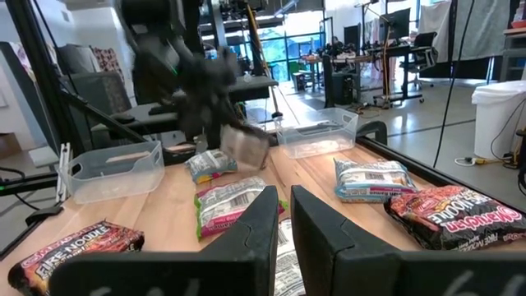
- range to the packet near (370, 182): 43.4 cm
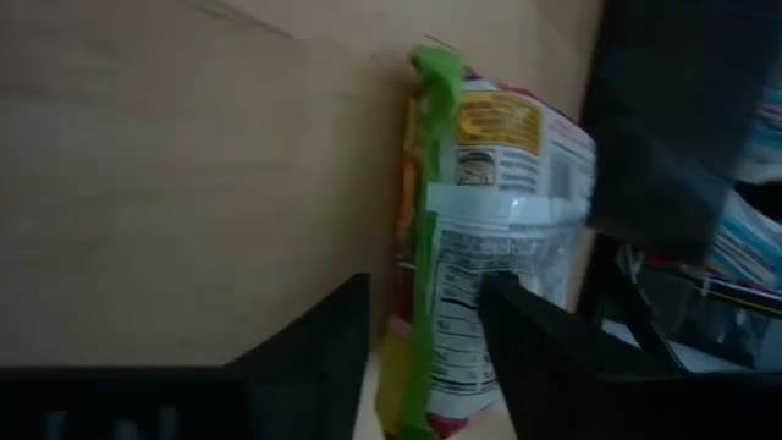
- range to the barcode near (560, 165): 12.0 cm
